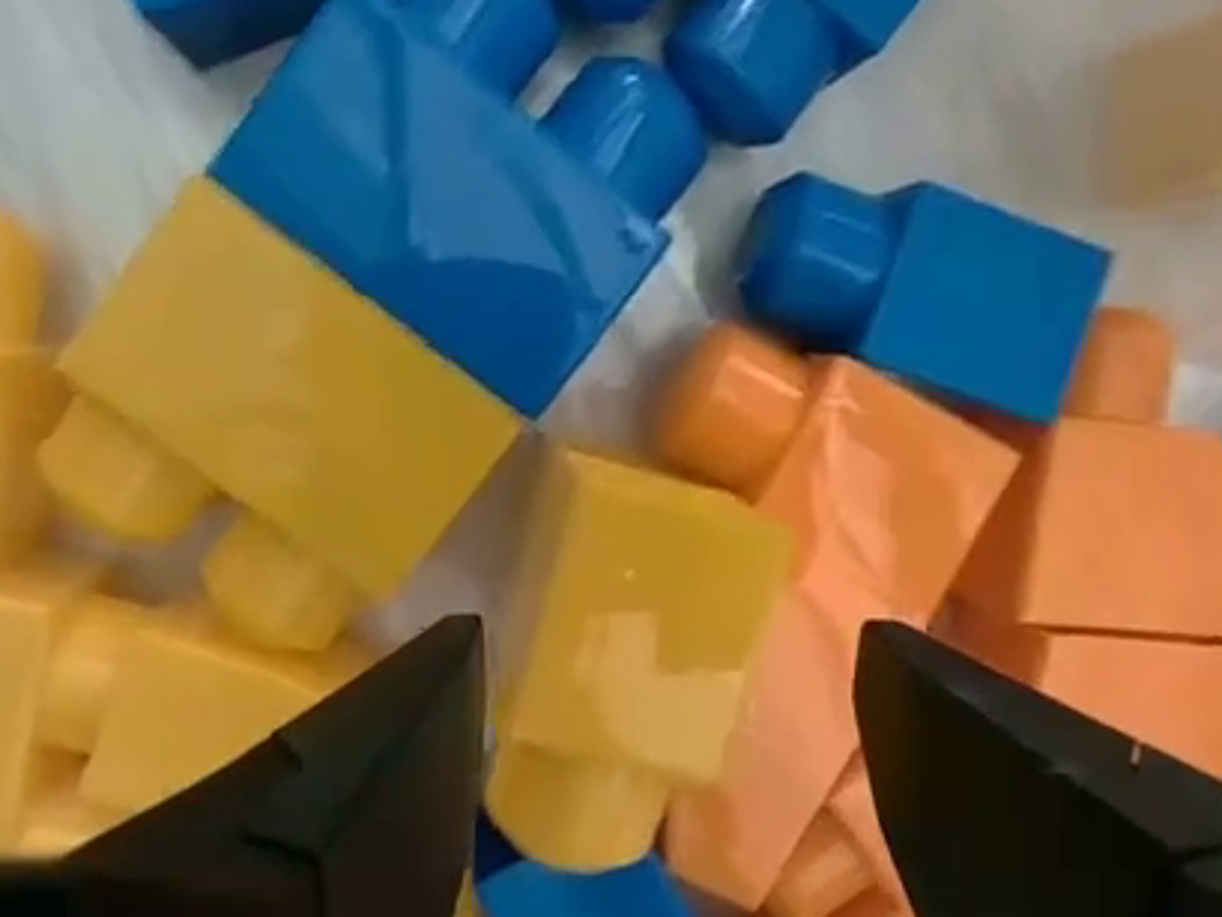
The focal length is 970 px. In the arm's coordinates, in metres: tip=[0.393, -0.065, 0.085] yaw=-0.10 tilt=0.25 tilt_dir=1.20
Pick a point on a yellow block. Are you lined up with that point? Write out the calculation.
Yellow block: at (637, 655)
Spot straight below the gripper: (653, 619)
Offset right in the picture ≈ -0.001 m
Offset up in the picture ≈ -0.005 m
Picture right, in the arm's axes = (cos(yaw), sin(yaw)) = (cos(-0.10), sin(-0.10)) = (0.995, -0.100)
Picture up, in the arm's axes = (-sin(yaw), cos(yaw)) = (0.100, 0.995)
Move = offset right × picture right + offset up × picture up = -0.001 × (0.995, -0.100) + (-0.005) × (0.100, 0.995) = (-0.001, -0.005) m
New position = tip + move = (0.393, -0.065) + (-0.001, -0.005) = (0.392, -0.070) m
Length of the move = √((-0.001)² + (-0.005)²) = 0.005 m
Lined up (within 0.02 m)? 0.005 < 0.02, so yes
